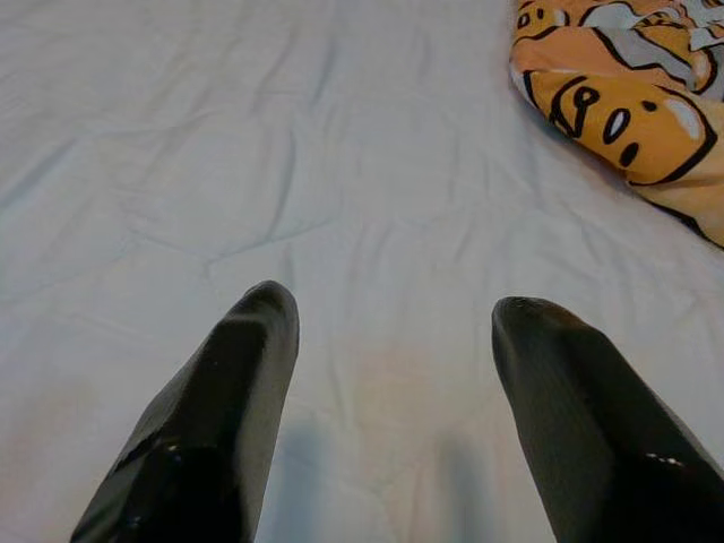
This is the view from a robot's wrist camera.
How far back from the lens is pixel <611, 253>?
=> approx. 271 millimetres
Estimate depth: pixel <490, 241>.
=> approx. 264 millimetres
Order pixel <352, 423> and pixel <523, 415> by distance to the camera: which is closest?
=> pixel <523, 415>
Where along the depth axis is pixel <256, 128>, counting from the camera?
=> approx. 293 millimetres
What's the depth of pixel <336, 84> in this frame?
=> approx. 340 millimetres
